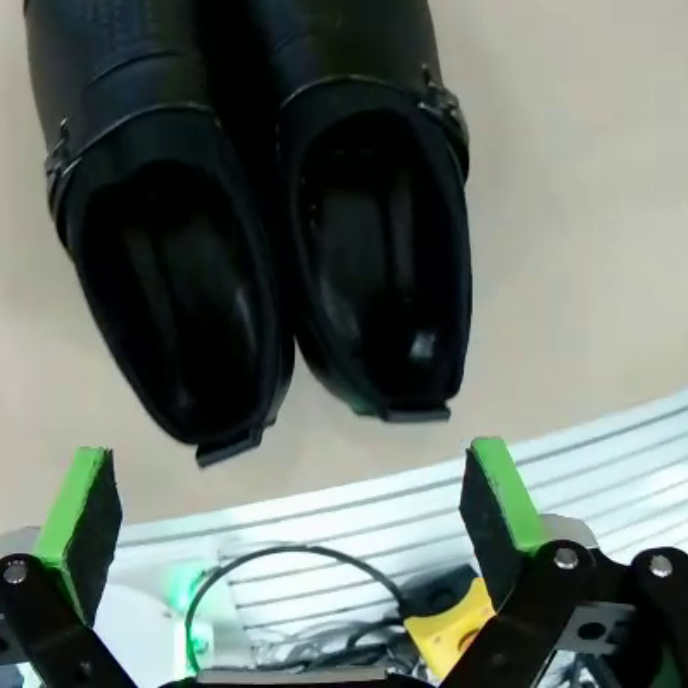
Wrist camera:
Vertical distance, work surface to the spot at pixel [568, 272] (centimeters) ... 0.0
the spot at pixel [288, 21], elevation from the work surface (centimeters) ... 7.6
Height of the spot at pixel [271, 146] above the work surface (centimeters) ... 8.6
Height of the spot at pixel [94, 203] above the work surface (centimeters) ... 9.4
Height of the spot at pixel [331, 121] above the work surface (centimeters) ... 10.2
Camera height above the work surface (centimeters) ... 28.8
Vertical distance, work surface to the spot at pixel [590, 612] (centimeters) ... 22.4
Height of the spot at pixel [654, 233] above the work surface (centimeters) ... 0.0
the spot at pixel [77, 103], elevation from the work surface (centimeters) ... 7.7
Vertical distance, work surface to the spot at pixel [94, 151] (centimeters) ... 9.4
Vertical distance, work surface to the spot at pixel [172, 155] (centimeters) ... 10.4
